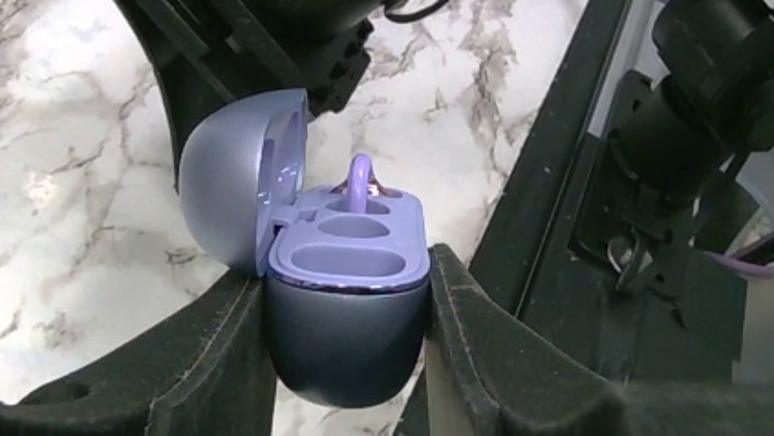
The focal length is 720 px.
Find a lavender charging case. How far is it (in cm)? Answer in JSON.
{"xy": [344, 272], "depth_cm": 11.5}
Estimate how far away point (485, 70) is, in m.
0.497
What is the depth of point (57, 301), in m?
0.298
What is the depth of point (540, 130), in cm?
47.8
